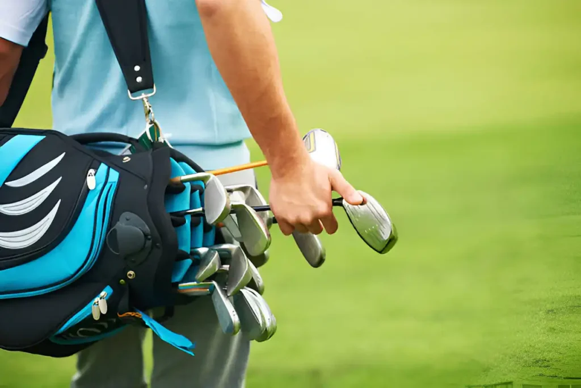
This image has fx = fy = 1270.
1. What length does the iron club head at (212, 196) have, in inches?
Around 2.9 inches long.
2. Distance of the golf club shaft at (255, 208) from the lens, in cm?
I'd estimate 188.3 centimetres.
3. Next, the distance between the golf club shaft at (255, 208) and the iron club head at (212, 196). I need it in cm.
roughly 12.4 centimetres
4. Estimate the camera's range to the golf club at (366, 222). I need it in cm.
The depth is 183.3 centimetres.
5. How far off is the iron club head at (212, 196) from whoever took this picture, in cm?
The iron club head at (212, 196) sits about 177.4 centimetres away.
